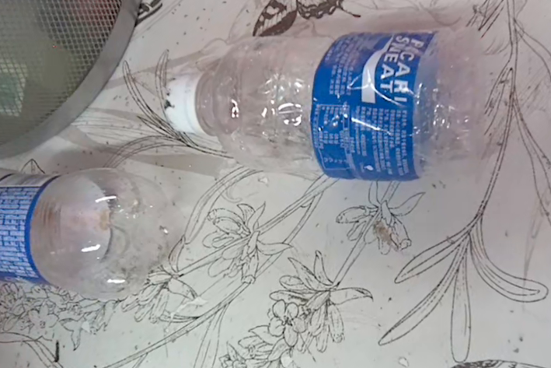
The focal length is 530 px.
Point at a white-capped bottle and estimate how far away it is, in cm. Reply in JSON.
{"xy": [361, 105], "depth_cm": 22.4}
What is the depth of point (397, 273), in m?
0.264
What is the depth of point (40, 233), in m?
0.259
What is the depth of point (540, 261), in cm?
24.7
